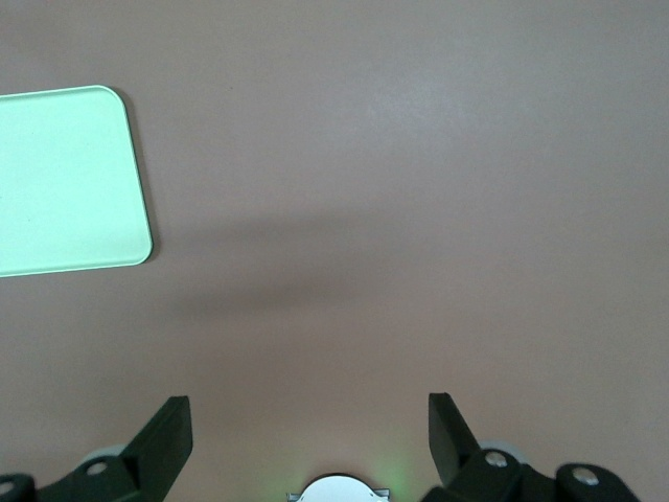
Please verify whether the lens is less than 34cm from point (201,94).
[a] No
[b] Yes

a

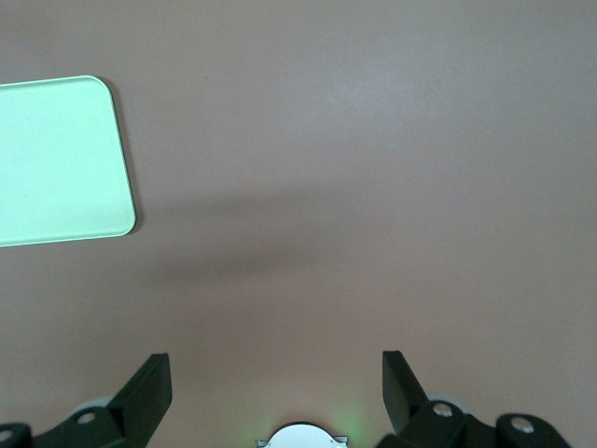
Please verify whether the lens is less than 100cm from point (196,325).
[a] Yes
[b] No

a

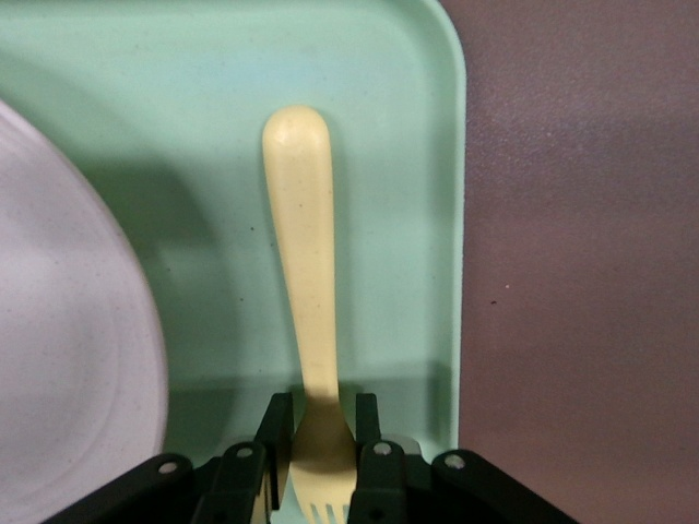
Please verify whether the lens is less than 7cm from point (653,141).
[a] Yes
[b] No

b

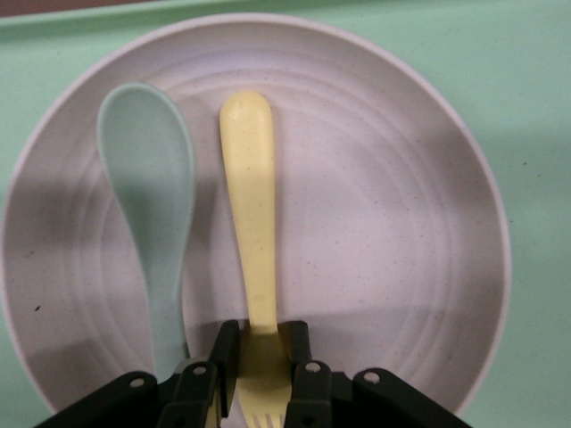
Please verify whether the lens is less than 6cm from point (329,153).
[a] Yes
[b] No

b

